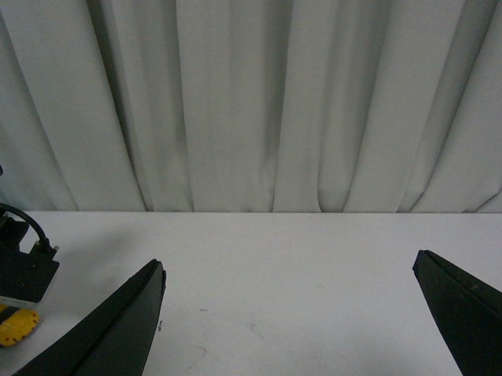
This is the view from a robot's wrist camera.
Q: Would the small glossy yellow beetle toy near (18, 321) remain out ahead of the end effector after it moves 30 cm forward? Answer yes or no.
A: No
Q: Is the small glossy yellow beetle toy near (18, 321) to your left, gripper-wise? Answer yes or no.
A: Yes
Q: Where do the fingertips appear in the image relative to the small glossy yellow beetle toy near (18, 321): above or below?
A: Above
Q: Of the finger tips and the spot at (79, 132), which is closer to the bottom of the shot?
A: The finger tips
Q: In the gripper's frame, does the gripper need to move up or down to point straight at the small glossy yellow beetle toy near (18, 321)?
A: Down
